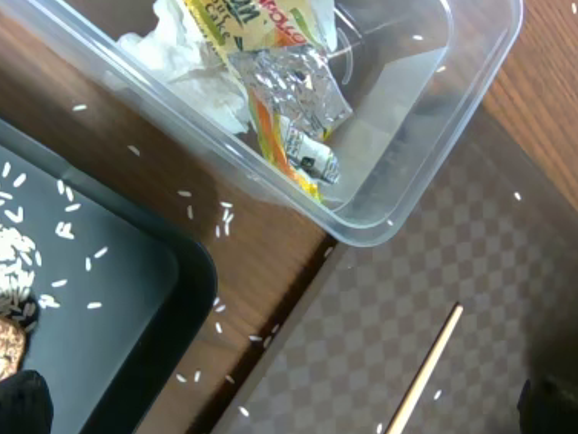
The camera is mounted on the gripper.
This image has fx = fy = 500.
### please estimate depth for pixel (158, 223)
It's about 24 centimetres away.

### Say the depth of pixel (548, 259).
About 35 centimetres from the camera.

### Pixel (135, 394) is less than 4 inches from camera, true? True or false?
false

